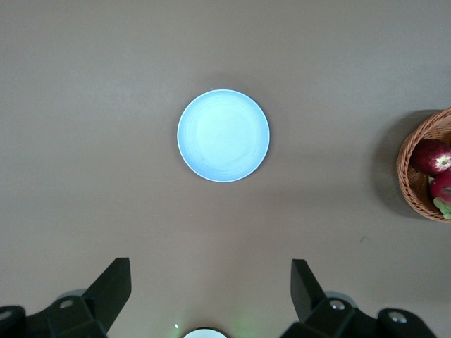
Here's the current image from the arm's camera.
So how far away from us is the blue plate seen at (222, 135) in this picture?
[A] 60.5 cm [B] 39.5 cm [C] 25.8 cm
A
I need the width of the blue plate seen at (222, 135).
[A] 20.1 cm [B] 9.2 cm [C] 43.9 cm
A
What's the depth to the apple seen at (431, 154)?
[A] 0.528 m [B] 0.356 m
A
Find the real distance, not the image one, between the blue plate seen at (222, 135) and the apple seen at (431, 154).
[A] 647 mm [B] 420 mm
B
